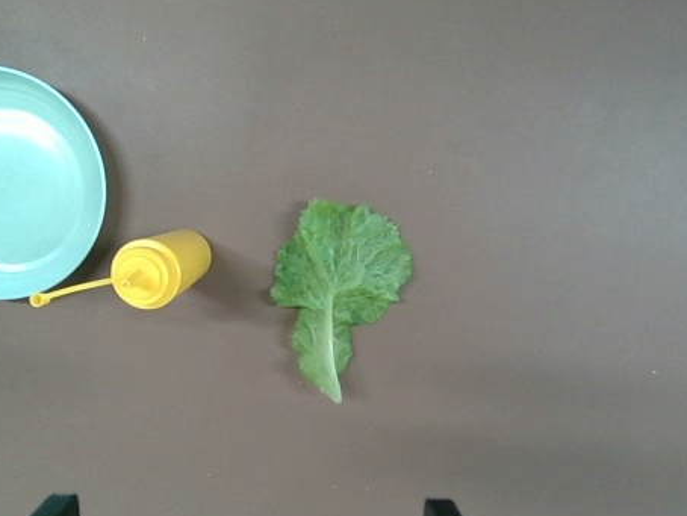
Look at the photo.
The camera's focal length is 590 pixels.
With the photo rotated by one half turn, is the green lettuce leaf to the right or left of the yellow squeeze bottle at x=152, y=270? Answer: left
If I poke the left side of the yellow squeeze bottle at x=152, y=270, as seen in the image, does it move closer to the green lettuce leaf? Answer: yes
